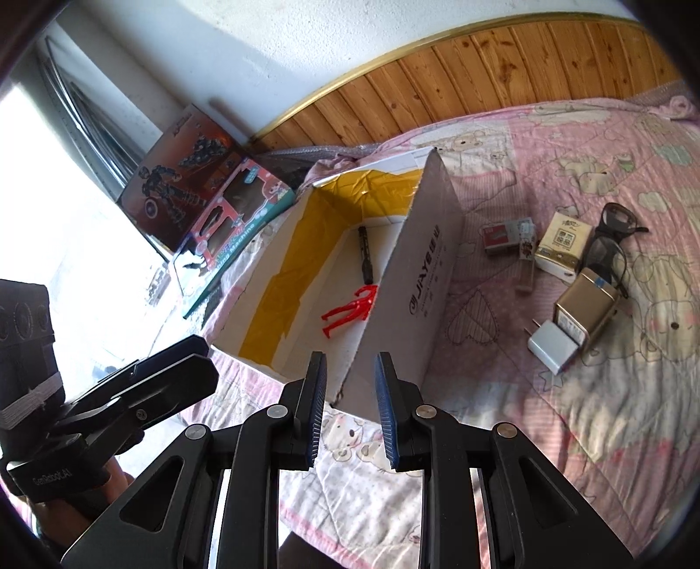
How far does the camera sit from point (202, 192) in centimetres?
79.8

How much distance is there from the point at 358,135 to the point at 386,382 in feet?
2.460

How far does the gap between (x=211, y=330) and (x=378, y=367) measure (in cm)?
57.6

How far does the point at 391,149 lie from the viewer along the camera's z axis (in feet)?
2.088

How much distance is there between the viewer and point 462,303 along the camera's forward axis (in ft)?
0.938

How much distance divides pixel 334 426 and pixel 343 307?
0.163 metres

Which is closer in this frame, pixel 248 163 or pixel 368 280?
pixel 368 280

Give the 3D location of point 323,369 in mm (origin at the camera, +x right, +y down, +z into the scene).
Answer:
(-10, 34, 112)

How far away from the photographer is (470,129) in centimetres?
48.0

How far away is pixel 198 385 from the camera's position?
10.0 cm

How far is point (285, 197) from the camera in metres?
0.670

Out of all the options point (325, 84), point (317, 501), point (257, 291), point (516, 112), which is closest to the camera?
point (317, 501)

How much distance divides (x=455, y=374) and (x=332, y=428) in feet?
0.499

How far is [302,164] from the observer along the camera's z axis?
799mm

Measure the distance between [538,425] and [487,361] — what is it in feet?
0.276

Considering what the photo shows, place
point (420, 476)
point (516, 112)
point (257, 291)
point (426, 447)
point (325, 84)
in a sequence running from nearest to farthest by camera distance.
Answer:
point (426, 447) < point (420, 476) < point (257, 291) < point (516, 112) < point (325, 84)

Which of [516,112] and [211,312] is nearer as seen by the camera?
[516,112]

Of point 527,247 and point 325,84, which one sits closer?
point 527,247

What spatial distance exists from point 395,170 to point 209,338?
0.529 m

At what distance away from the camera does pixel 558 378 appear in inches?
6.93

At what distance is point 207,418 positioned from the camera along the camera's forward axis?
1.401ft

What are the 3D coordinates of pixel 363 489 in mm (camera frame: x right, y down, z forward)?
(17, 200, 217)

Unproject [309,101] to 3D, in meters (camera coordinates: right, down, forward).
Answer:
(-0.103, -0.529, 0.619)
